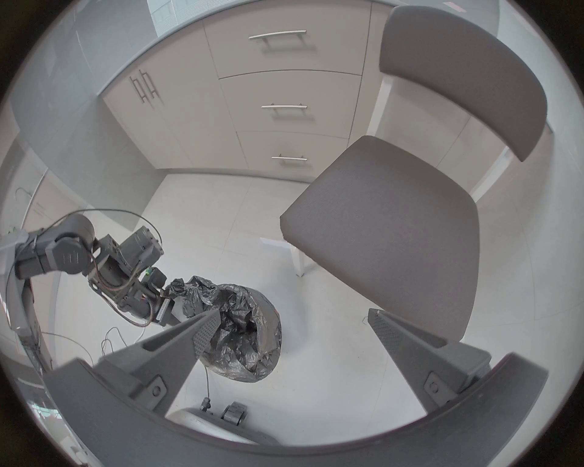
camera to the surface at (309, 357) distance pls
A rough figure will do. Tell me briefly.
I'd estimate 50 cm.
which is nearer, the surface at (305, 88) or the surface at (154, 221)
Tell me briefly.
The surface at (305, 88), it seems.
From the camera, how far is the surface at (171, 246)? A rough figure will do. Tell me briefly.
It's 73 cm away.
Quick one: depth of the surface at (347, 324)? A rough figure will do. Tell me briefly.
About 55 cm from the camera.
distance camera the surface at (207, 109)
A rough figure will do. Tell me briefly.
It's 47 cm away.
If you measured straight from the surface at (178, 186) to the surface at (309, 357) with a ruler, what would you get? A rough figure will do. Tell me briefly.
Somewhere around 124 cm.
